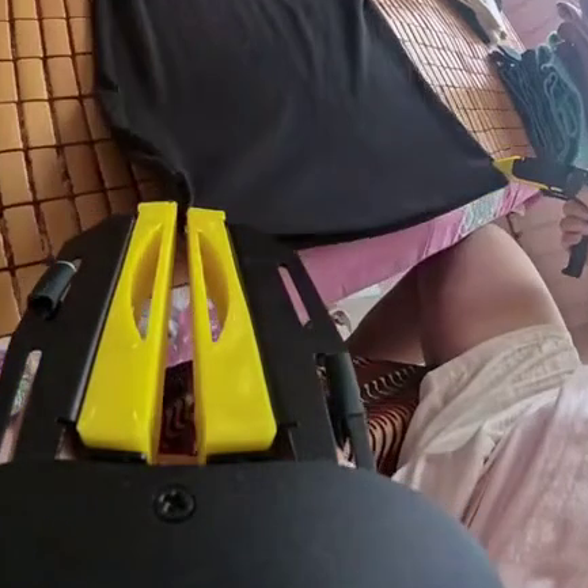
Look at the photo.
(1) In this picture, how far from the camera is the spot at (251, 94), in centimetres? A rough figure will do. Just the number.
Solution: 36
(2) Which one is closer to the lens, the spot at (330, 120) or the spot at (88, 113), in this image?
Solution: spot at (88, 113)
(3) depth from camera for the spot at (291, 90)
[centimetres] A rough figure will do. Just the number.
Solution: 39
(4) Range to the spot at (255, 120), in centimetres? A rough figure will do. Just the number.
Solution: 35
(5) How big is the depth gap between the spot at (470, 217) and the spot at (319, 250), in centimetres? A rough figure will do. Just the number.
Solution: 23
